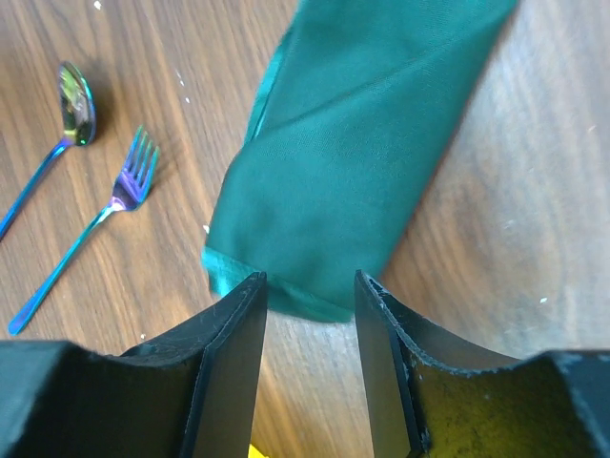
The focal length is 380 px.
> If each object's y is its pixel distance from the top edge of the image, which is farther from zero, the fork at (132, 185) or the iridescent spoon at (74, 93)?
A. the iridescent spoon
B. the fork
B
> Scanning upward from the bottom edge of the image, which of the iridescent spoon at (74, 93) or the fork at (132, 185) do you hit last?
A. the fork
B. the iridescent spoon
B
